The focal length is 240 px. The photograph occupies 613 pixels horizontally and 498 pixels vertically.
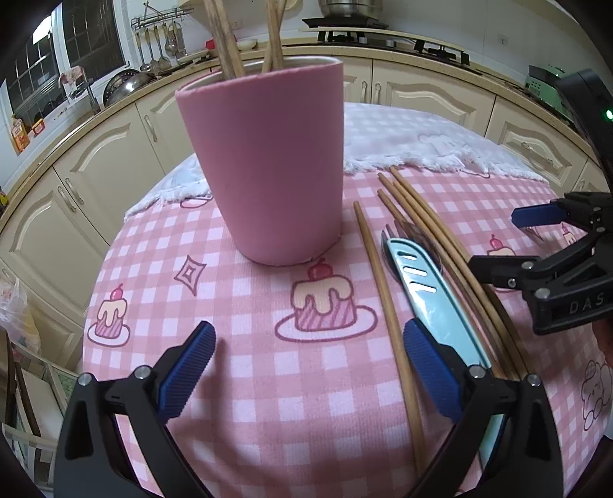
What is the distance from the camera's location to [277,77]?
62 millimetres

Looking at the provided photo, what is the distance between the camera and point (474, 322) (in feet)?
0.37

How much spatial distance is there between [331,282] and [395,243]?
0.05 m

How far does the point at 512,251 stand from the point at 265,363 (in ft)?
0.66

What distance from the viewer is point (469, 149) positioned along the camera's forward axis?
0.23 metres

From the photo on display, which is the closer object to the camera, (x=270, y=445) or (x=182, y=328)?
(x=270, y=445)

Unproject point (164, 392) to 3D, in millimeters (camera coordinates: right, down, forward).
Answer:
(-50, 47, 61)

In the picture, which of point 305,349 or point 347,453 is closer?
point 347,453

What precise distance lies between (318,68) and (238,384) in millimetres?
144

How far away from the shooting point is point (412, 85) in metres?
0.54

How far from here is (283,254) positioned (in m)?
0.14

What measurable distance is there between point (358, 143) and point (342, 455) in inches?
10.30

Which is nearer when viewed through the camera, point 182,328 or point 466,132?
point 182,328

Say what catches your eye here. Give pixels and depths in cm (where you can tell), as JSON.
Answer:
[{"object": "pink cup", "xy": [264, 165], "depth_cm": 9.0}, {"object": "stove", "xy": [383, 34]}, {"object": "pink checked tablecloth", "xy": [268, 383], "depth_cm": 10.4}, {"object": "light blue knife", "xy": [433, 298], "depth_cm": 11.5}]

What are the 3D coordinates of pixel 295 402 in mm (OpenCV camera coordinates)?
(-6, 70, 98)

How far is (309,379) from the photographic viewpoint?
10.5 centimetres

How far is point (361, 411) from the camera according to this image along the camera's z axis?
93mm

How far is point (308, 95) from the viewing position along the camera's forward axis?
72 millimetres
